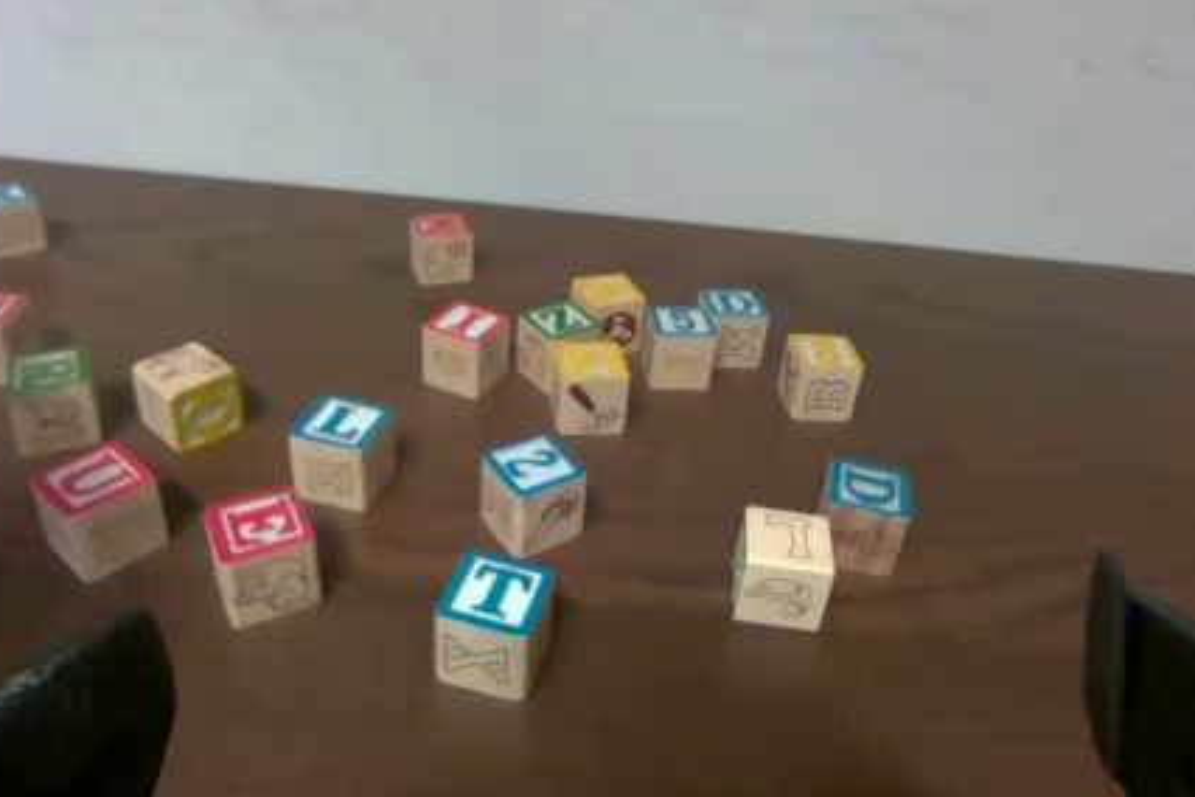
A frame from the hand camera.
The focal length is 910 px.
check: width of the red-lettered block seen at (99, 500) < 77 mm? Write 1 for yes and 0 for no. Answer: 1
